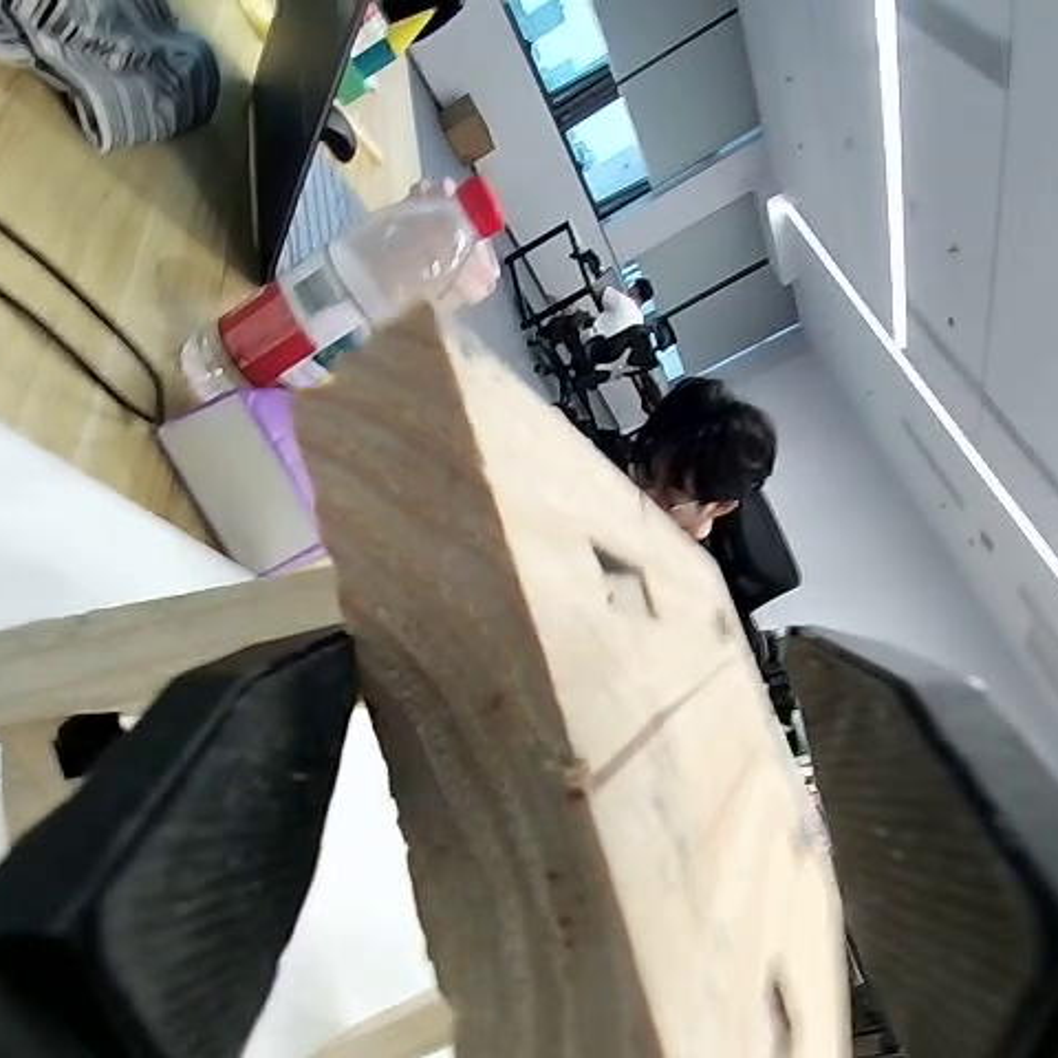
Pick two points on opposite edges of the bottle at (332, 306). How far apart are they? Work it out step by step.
Real span: about 22.2 cm
Opposite edges: (198, 396), (494, 199)
Apparent span = sqrt((494 - 198)^2 + (396 - 199)^2) = 356 px
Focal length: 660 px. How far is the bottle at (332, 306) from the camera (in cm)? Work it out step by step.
Distance from the camera = focal length * real span / apparent span = 660 * 22.2 / 356 = 41.2 cm
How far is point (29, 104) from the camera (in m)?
0.39
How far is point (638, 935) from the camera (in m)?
0.07
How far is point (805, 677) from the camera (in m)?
0.09
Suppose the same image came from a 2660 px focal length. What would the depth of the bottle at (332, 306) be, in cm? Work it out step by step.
Distance from the camera = focal length * real span / apparent span = 2660 * 22.2 / 356 = 165.9 cm
